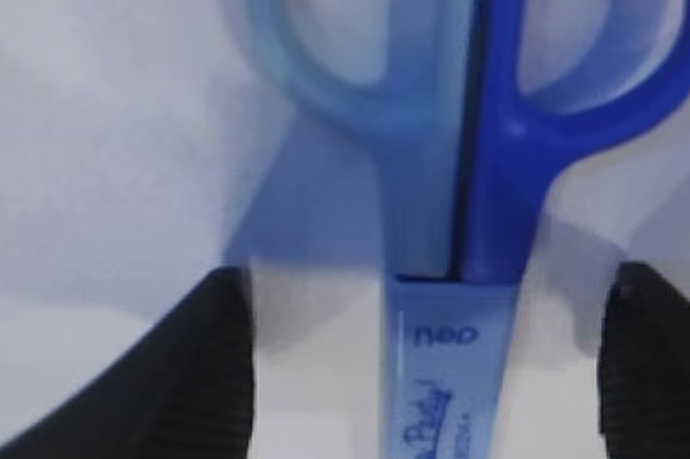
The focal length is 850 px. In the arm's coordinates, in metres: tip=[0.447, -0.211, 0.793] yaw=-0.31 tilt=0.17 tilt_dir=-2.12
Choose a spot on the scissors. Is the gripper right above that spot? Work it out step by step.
Scissors: pixel (468, 153)
Where the gripper would land: (423, 290)
Gap right in the picture ≈ 0.005 m
Gap up in the picture ≈ 0.026 m
Picture right, in the arm's axes = (cos(yaw), sin(yaw)) = (cos(-0.31), sin(-0.31)) = (0.952, -0.305)
Picture up, in the arm's axes = (-sin(yaw), cos(yaw)) = (0.305, 0.952)
Move = gap right × picture right + gap up × picture up = 0.005 × (0.952, -0.305) + 0.026 × (0.305, 0.952) = (0.013, 0.023) m
New position = tip + move = (0.447, -0.211) + (0.013, 0.023) = (0.460, -0.188) m
Distance to move = √(0.013² + 0.023²) = 0.026 m
Lined up (within 0.02 m)? 0.026 ≥ 0.02, so no
